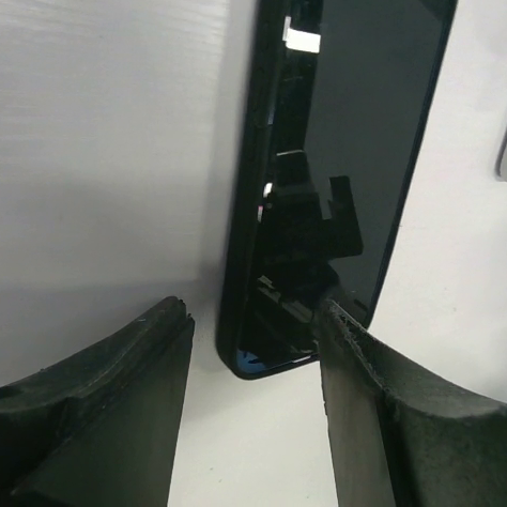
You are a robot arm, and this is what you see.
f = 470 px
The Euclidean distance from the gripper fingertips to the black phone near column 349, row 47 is 8.6 cm.
